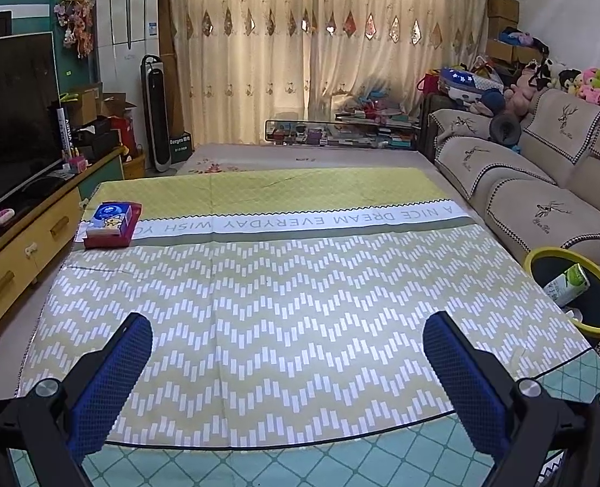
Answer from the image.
What's the distance from my viewpoint to point x=499, y=29 in centimetres? Answer: Around 209 centimeters.
I'm trying to figure out if point x=493, y=391 or point x=357, y=340 is closer to the camera. Which? Answer: Point x=493, y=391.
What's the range from the camera to point x=173, y=447 in centimetres? Answer: Around 20 centimeters.
Estimate, in the real 3D scene, the distance from point x=173, y=447 to point x=426, y=72. Use centimetres. Answer: Around 312 centimeters.
Give me the range from the camera to point x=147, y=155. Use centimetres. Answer: Around 236 centimeters.
distance from camera to point x=509, y=202 in centimetres? Answer: Around 130 centimeters.
Range to point x=426, y=72 in centimetres? Answer: Around 254 centimeters.
